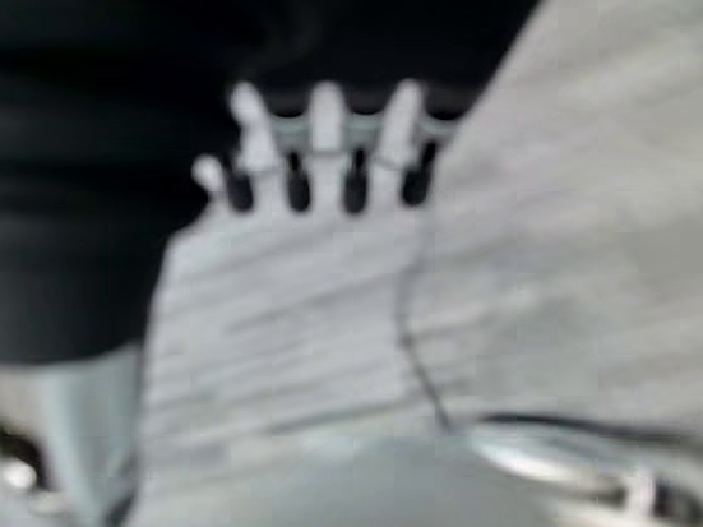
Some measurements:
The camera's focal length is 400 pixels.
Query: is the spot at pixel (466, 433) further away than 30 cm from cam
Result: Yes.
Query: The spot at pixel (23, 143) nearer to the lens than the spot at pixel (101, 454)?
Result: Yes.
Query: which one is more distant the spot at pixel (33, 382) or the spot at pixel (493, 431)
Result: The spot at pixel (493, 431).
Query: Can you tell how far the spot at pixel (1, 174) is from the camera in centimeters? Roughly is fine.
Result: 7 cm.
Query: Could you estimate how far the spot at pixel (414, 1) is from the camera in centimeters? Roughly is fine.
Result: 10 cm.
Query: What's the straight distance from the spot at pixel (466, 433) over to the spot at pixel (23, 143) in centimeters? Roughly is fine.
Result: 60 cm.
